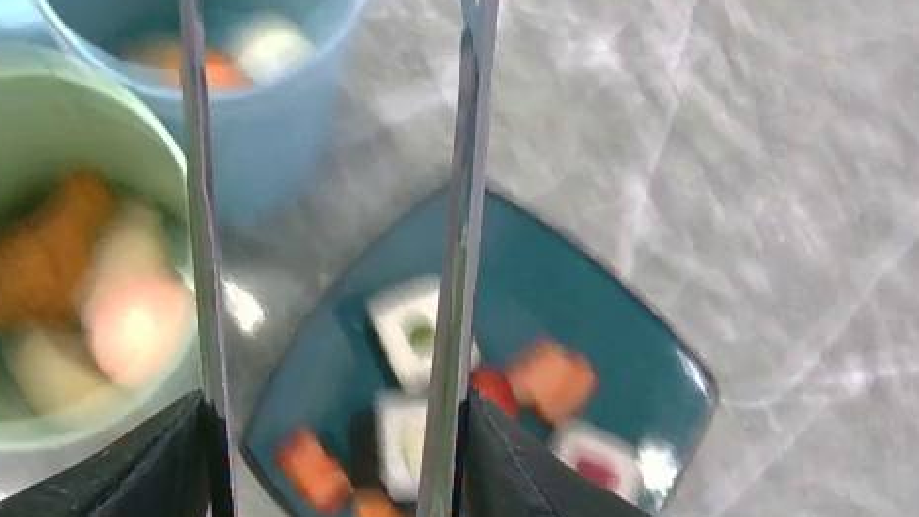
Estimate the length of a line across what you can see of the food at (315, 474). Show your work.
Physical size ≈ 3.7 cm
Edges: (287, 442), (342, 506)
Size in the image = √((342 − 287)² + (506 − 442)²) = 84 px
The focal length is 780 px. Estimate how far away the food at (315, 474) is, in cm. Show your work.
Distance from the camera = focal length × physical size ÷ size in the image = 780 × 3.7 ÷ 84 = 34.4 cm
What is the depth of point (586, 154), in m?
0.405
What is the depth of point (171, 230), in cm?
31.7
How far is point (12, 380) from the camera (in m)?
0.308
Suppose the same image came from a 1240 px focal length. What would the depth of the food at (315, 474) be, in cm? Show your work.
Distance from the camera = focal length × physical size ÷ size in the image = 1240 × 3.7 ÷ 84 = 54.6 cm
